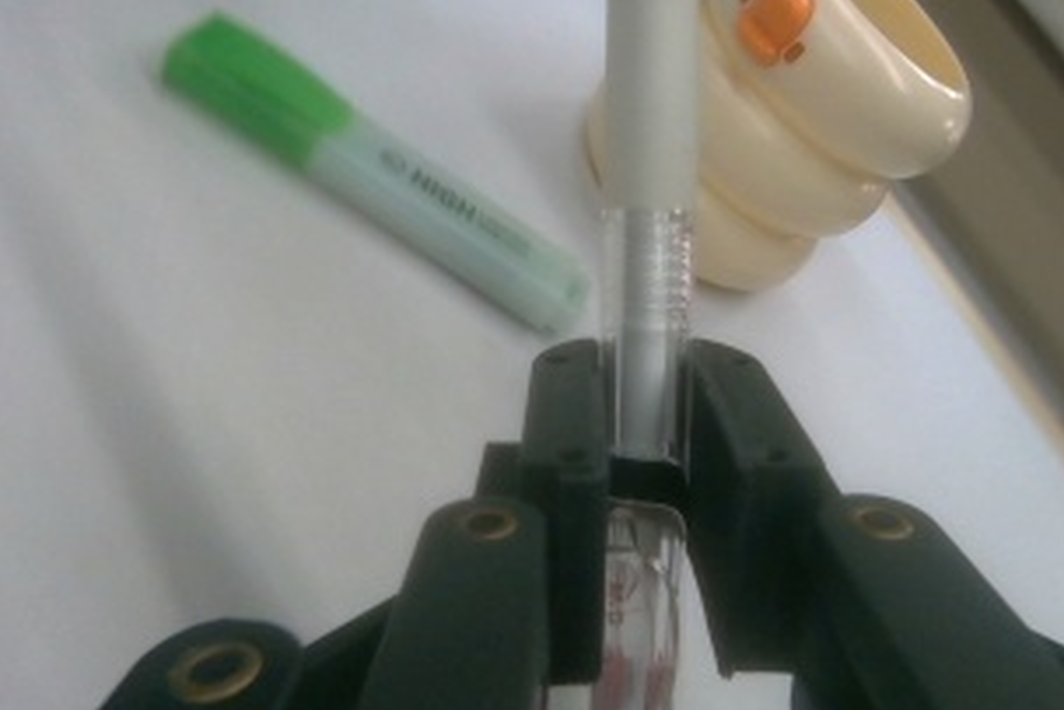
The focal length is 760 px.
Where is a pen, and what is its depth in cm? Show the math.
Pixel: (232, 71)
Endpoints: (181, 38), (582, 306)
Span in the image = sqrt((582 - 181)^2 + (306 - 38)^2) = 482 px
True span ≈ 12.0 cm
Distance from the camera = focal length * true span / span in the image = 760 * 12.0 / 482 = 18.9 cm
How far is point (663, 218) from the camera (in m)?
0.09
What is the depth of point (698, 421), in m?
0.09
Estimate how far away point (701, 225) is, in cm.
25.5
